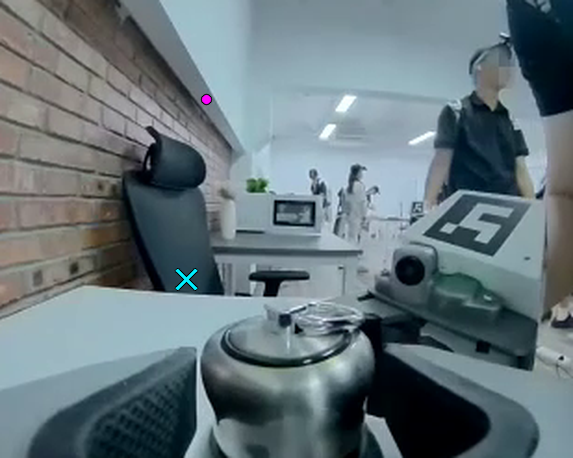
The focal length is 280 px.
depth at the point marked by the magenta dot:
1220 millimetres
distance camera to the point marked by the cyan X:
807 millimetres
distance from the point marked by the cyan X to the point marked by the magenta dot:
873 millimetres
